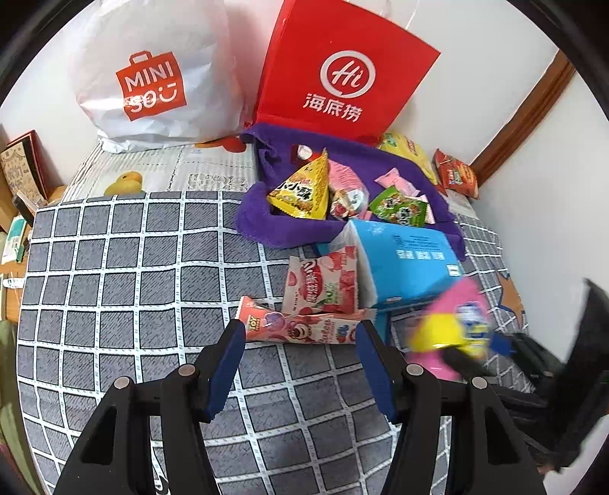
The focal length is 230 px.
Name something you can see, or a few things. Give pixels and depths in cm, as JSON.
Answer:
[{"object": "red paper bag", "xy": [342, 76], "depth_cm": 25.8}, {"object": "long pink strawberry packet", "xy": [300, 327], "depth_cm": 18.6}, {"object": "yellow triangular snack", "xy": [300, 190], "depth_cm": 24.6}, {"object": "green packet", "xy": [400, 207], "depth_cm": 29.2}, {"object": "blue tissue pack", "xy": [407, 262], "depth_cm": 21.1}, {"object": "purple towel", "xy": [266, 225], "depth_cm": 21.8}]

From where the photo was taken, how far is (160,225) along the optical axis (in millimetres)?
209

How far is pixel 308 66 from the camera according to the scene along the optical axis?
0.242 meters

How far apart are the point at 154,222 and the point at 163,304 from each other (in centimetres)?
9.0

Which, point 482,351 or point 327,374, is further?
point 327,374

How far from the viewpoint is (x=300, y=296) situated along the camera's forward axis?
0.212m

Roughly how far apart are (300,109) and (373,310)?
0.314 metres

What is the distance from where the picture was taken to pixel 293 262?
0.237 metres

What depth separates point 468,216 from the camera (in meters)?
0.445

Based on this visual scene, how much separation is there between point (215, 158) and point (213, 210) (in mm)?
109

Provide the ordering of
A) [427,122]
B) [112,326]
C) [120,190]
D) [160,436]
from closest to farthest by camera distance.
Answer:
[160,436] → [112,326] → [120,190] → [427,122]

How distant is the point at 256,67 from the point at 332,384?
1.565 feet

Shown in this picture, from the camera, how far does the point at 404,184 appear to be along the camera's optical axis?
1.167 feet

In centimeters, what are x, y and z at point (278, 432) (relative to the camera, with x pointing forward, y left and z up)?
(15.0, 1.7, -13.2)

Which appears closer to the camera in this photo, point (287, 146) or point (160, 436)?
point (160, 436)

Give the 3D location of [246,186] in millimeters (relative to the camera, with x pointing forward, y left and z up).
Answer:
(282, 69, 101)

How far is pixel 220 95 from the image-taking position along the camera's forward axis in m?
0.242

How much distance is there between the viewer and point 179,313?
0.582ft
